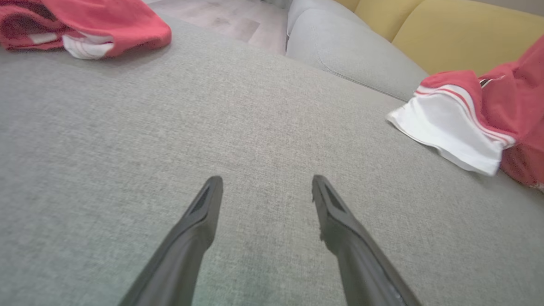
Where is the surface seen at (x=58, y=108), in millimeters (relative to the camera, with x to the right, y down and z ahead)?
(-144, -31, 146)

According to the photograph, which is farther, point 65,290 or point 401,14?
point 401,14

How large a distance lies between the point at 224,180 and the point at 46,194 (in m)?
0.09

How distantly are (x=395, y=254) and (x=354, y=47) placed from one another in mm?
753

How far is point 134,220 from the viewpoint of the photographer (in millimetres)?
115

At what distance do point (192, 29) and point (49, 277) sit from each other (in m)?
0.34

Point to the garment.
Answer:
(524, 113)

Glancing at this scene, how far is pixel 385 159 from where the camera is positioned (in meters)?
0.22

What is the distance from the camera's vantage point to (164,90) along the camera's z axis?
0.19m

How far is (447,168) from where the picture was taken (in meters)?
0.25

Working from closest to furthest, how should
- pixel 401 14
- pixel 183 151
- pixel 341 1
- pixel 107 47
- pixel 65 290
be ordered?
pixel 65 290 → pixel 183 151 → pixel 107 47 → pixel 401 14 → pixel 341 1

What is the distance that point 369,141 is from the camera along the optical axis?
0.24 m

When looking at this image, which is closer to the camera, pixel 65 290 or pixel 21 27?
pixel 65 290

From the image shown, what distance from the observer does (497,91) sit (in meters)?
0.27

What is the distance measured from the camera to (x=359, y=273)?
0.206ft

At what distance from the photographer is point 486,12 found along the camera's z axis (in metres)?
0.87

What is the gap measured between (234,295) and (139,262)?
4.9 centimetres

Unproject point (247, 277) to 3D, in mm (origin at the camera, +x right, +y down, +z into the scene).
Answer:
(-13, 65, 114)
